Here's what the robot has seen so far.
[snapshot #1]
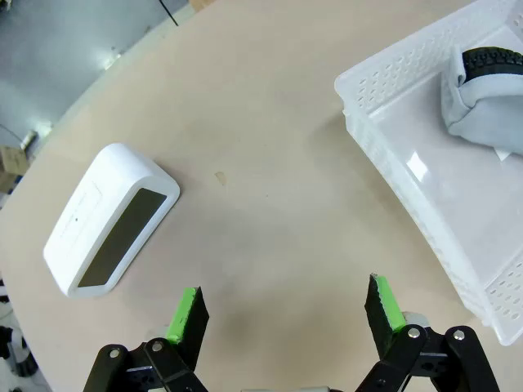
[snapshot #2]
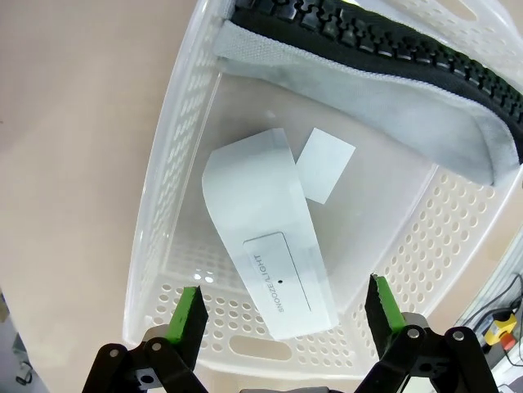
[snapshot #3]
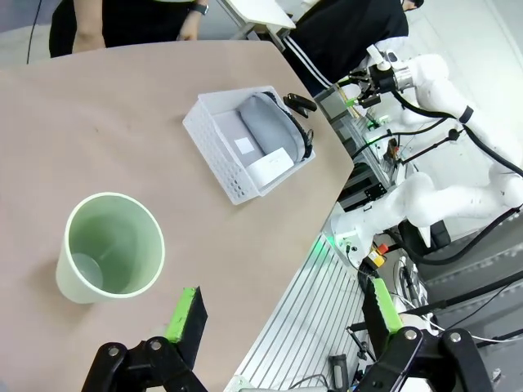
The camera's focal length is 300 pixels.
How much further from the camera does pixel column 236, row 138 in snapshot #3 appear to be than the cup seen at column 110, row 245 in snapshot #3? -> Pixel column 236, row 138 in snapshot #3 is 34.6 centimeters farther back.
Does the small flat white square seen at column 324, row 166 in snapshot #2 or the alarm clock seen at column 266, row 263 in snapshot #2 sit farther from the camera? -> The small flat white square, by depth.
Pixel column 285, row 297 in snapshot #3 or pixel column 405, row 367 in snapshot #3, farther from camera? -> I'd go with pixel column 285, row 297 in snapshot #3.
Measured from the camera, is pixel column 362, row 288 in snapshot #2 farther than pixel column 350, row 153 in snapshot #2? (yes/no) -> Yes.
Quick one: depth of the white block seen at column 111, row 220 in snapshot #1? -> 20.0 centimeters, roughly.
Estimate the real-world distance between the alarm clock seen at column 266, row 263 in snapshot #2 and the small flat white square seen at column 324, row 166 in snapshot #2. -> Roughly 8.7 centimeters.
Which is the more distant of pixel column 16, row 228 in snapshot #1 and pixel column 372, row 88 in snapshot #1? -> I think pixel column 16, row 228 in snapshot #1.
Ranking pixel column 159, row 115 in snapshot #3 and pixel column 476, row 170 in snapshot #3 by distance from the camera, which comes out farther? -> That's pixel column 476, row 170 in snapshot #3.
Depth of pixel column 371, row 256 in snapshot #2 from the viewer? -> Roughly 25.4 centimeters from the viewpoint.
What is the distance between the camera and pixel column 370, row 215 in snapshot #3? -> I'd say 96.0 centimeters.
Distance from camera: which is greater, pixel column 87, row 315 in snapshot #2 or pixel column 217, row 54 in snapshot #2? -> Pixel column 87, row 315 in snapshot #2, I'd say.
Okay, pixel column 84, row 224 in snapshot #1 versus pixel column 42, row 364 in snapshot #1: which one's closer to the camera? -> Pixel column 84, row 224 in snapshot #1 is in front.
